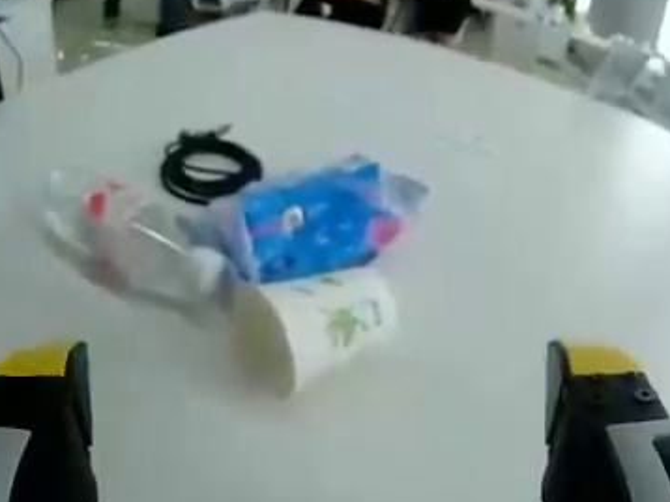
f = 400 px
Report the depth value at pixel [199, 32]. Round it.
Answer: 81 cm
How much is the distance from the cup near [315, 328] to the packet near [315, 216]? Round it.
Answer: 12 cm
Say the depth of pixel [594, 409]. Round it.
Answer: 7 cm
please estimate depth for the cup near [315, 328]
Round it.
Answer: 20 cm
